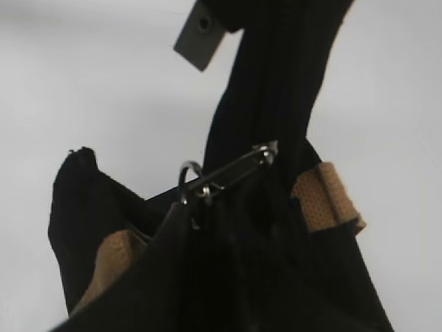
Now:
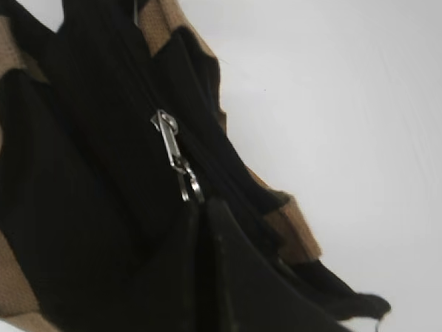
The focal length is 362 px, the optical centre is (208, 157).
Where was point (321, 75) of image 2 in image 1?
[420, 181]
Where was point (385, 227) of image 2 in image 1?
out of view
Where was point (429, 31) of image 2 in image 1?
out of view
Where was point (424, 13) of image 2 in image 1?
out of view
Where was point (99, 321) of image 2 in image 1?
on the gripper
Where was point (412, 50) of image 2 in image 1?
out of view
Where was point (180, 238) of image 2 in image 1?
on the gripper
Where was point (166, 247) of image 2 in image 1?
on the gripper
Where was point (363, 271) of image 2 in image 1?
out of view
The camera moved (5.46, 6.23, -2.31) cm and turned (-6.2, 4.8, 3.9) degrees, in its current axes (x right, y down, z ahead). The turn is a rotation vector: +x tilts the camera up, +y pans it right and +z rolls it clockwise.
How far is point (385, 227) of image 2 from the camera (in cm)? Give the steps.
Same point in image 1: out of view, so can't triangulate
Estimated depth ≈ 35.9 cm
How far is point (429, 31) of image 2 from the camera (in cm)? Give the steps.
Same point in image 1: out of view, so can't triangulate
Estimated depth ≈ 47.1 cm
